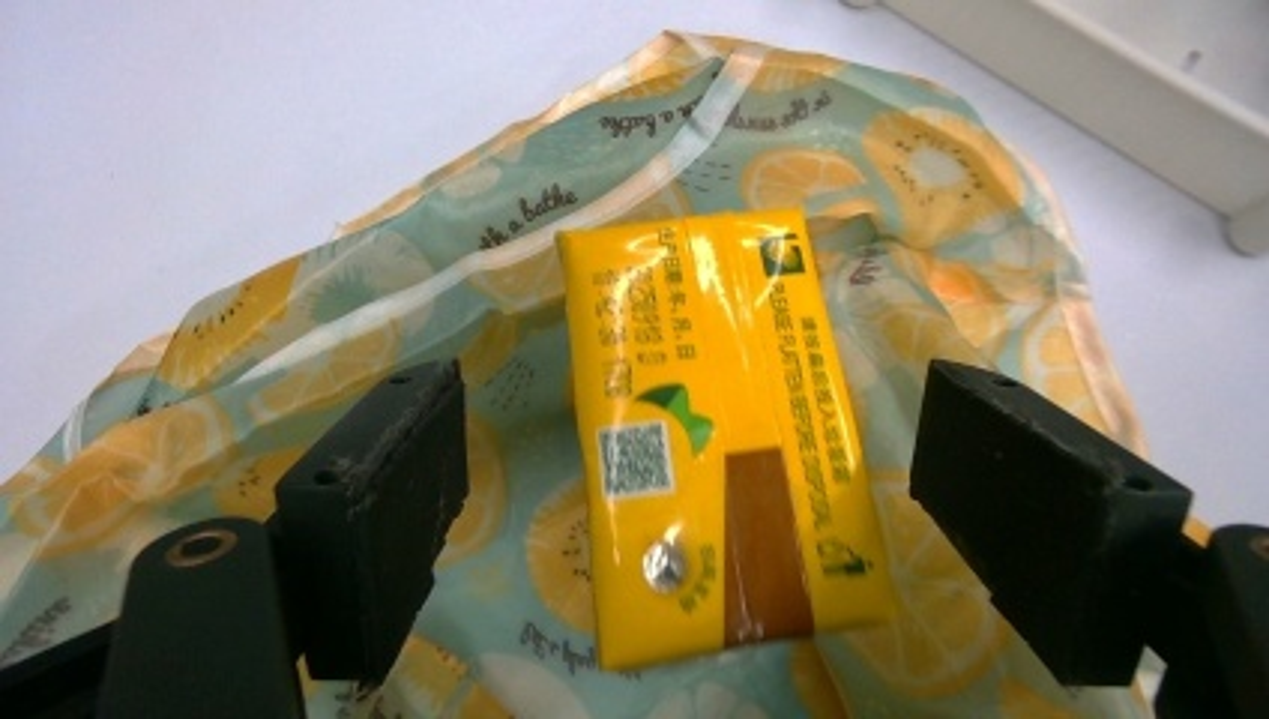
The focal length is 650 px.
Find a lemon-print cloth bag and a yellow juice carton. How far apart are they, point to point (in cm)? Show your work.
Lemon-print cloth bag: at (725, 127), depth ≈ 15.4 cm
Yellow juice carton: at (737, 558), depth ≈ 8.6 cm
Difference across the image ≈ 8.2 cm
Depth difference = 15.4 - 8.6 = 6.8 cm
Distance = √(difference across the image² + depth difference²) = √(8.2² + 6.8²) = 10.7 cm
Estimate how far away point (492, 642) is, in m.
0.179
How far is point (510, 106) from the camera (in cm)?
23.3
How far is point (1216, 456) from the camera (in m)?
0.198
